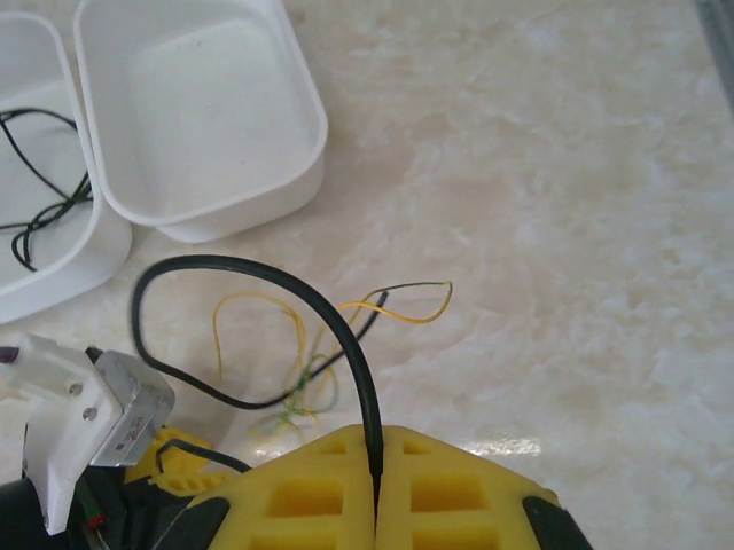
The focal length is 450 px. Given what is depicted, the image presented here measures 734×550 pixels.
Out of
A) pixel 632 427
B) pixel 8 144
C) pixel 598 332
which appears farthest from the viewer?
pixel 8 144

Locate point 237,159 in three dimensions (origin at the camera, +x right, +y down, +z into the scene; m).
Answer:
(-0.110, -0.102, 0.381)

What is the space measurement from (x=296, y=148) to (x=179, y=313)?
16.5 cm

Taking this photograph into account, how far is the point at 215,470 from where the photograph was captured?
11.71 inches

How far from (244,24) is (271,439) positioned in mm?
375

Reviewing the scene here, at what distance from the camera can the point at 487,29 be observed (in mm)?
417

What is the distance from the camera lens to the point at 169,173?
380 mm

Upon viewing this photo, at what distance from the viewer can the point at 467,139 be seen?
14.97 inches

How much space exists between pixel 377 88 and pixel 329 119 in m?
0.05

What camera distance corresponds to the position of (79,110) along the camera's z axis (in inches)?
12.90

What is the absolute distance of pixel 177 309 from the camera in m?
0.34

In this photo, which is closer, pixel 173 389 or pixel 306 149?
pixel 173 389

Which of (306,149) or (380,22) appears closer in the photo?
(306,149)

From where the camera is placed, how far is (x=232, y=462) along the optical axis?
0.29 meters

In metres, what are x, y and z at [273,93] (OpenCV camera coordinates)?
(-0.084, -0.167, 0.401)

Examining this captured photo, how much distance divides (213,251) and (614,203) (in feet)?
1.05

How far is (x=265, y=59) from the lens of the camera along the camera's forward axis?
1.358 feet

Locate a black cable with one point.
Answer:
[229,266]
